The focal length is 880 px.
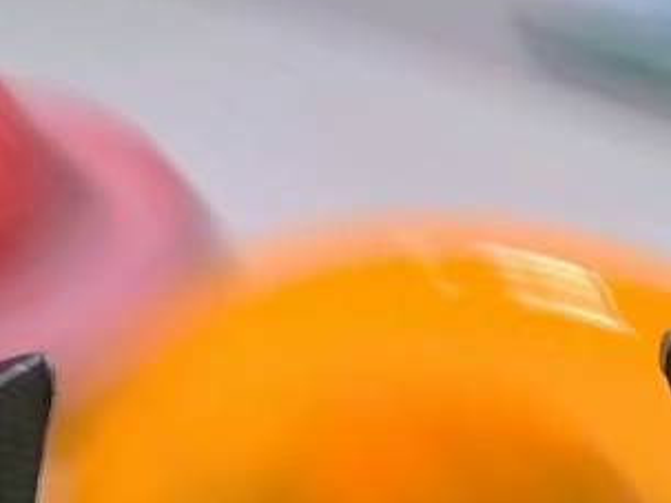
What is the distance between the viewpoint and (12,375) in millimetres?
88

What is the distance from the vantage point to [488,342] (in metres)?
0.253

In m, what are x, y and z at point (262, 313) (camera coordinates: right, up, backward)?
(-0.021, -0.018, -0.253)

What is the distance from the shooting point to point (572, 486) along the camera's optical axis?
0.209 m

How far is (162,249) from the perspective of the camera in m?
0.283

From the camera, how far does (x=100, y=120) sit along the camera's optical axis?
0.363m

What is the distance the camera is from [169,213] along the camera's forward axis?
30.3 cm

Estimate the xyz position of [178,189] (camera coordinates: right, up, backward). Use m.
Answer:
(-0.058, 0.022, -0.319)

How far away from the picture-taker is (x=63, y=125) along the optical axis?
35.4cm

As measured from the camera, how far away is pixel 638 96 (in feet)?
1.419

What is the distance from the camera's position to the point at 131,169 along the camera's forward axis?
12.84 inches

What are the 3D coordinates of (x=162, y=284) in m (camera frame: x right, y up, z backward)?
(-0.053, -0.010, -0.267)
